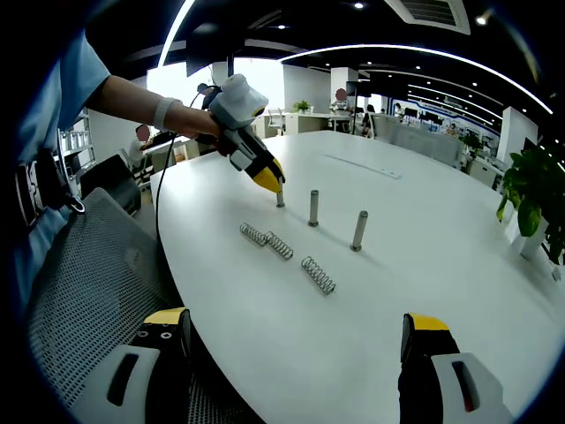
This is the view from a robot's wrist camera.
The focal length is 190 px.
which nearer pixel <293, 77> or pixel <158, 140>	Pixel <158, 140>.
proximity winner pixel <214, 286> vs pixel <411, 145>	Pixel <214, 286>.
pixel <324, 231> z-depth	28.7 centimetres.
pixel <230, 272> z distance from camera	22.4 centimetres.
